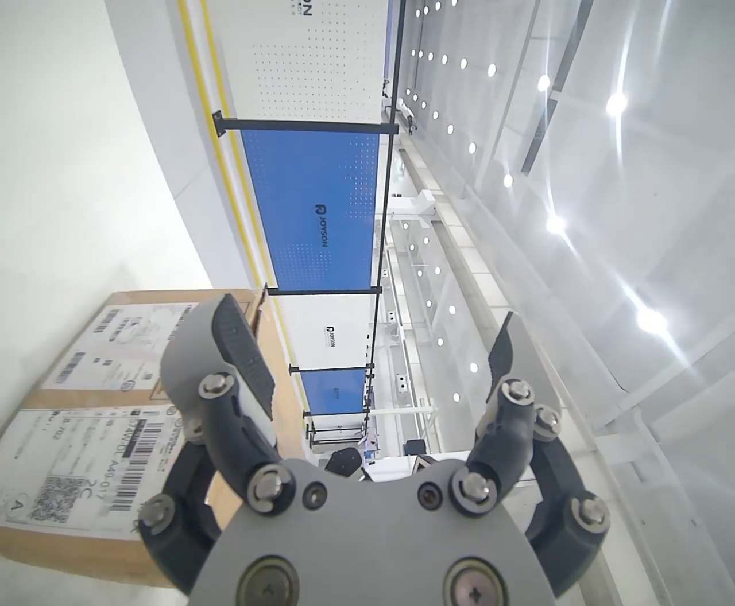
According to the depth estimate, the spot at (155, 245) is 0.36 m from the camera.
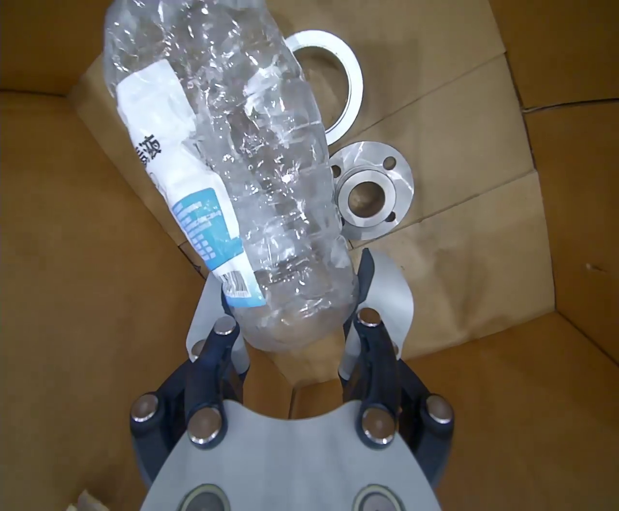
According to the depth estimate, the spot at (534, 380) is 0.13 m from the camera.
